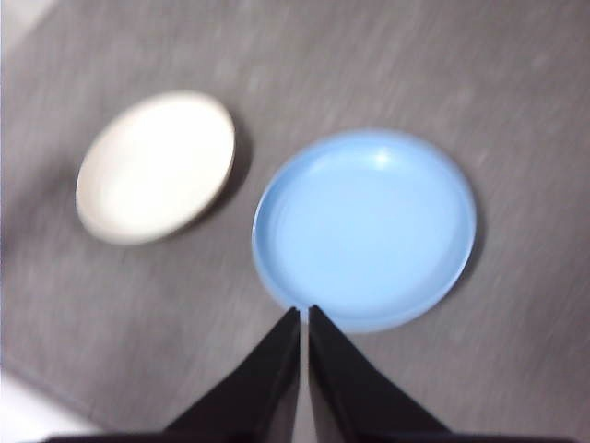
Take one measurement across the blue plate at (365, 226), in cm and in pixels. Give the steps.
Physical size ≈ 19.9 cm
Edge pixels: (267, 187), (463, 269)
Apparent size = √((463 - 267)² + (269 - 187)²) = 212 px
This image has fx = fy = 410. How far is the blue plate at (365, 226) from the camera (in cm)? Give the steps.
Distance = focal length · physical size / apparent size = 410 · 19.9 / 212 = 38.5 cm
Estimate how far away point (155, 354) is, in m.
0.397
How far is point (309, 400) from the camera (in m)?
0.343
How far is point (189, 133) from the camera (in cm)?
50.9
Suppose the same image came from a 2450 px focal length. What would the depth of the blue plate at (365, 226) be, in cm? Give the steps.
Distance = focal length · physical size / apparent size = 2450 · 19.9 / 212 = 230.0 cm
